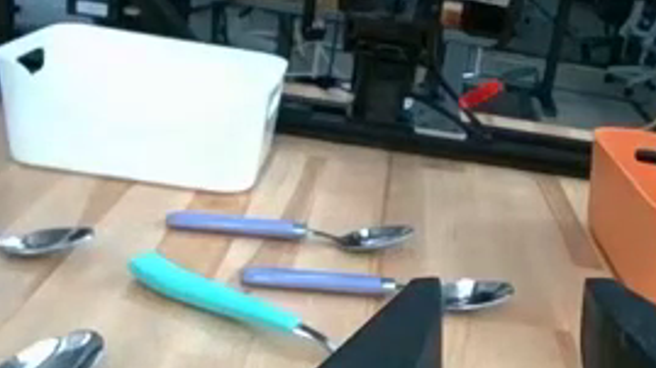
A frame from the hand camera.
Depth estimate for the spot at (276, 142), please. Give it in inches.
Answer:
approx. 26.2 inches
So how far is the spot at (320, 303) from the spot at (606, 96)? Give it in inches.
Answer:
approx. 140.5 inches
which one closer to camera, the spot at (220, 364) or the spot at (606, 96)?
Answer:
the spot at (220, 364)
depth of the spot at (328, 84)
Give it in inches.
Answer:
approx. 31.2 inches
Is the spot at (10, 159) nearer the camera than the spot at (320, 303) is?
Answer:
no
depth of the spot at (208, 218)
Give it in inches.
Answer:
approx. 19.9 inches
